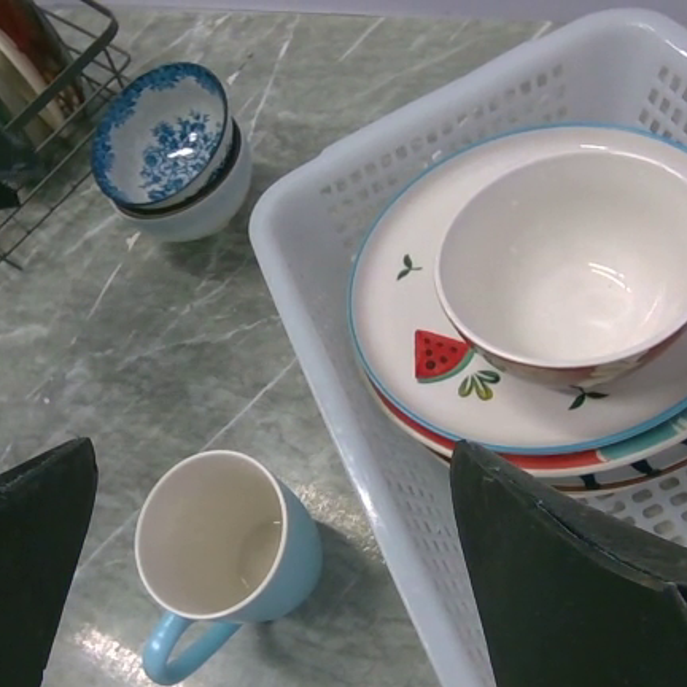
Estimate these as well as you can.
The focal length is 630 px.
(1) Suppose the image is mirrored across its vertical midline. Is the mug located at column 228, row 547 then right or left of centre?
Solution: Right
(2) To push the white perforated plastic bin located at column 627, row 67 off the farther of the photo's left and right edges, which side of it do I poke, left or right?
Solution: Right
